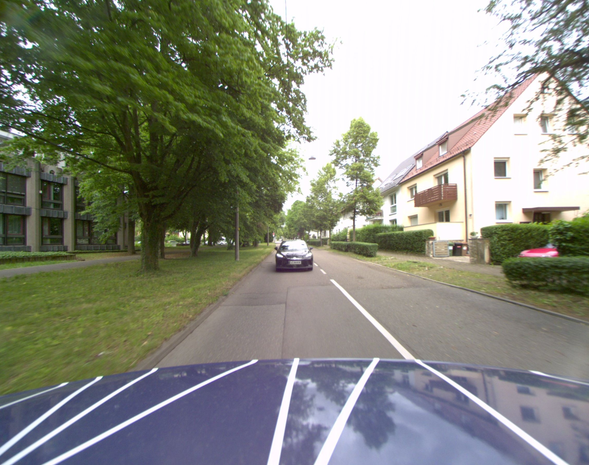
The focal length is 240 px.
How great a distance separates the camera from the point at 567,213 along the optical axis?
1539cm

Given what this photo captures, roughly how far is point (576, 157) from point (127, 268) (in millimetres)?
29412

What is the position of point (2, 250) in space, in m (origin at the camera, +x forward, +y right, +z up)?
(18.02, -21.89, -1.36)

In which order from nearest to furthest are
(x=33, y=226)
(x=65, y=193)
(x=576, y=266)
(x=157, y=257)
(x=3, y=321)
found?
(x=576, y=266) < (x=3, y=321) < (x=157, y=257) < (x=33, y=226) < (x=65, y=193)

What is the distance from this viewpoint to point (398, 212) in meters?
25.2

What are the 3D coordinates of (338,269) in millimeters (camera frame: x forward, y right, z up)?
(12001, 2277, -1903)

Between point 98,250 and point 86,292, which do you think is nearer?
point 86,292

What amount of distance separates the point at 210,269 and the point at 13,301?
703cm

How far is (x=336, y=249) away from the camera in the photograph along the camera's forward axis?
86.6ft

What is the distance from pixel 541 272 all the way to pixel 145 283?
12.2 meters

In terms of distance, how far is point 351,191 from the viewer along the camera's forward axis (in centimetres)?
2053

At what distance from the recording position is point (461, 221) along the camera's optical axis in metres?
16.2

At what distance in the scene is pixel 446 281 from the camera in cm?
814

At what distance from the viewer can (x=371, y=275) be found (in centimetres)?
991

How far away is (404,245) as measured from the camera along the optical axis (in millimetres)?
18196

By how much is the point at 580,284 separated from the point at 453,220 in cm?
1382

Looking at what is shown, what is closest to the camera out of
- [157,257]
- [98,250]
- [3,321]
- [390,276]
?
[3,321]

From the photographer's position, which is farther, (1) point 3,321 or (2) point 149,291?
(2) point 149,291

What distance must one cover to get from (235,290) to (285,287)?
64.8 inches

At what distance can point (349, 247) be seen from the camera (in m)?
22.2

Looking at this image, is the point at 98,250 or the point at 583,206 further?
the point at 98,250

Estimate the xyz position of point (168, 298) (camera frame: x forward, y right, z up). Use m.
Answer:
(6.48, -3.44, -1.82)

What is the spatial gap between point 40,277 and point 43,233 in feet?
48.3
